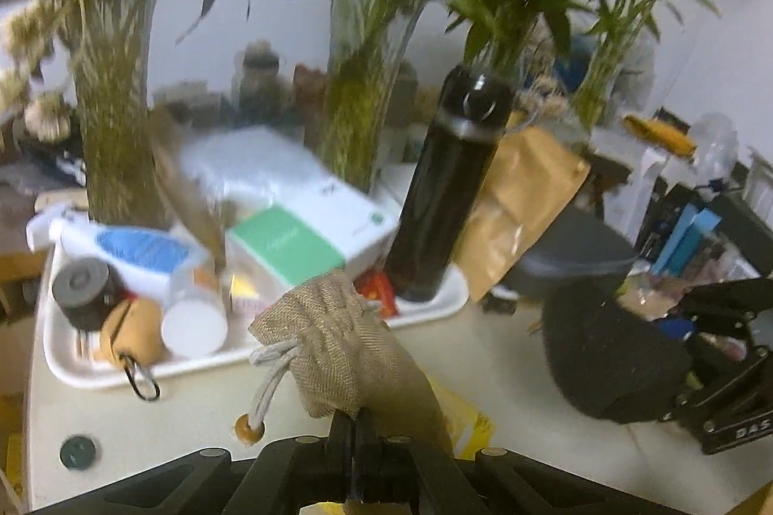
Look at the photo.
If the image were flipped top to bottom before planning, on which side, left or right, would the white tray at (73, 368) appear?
left
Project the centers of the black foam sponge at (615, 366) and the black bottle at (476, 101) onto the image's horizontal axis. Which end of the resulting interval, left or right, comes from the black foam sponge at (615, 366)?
right
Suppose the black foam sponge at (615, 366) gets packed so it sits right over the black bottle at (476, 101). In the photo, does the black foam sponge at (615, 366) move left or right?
left
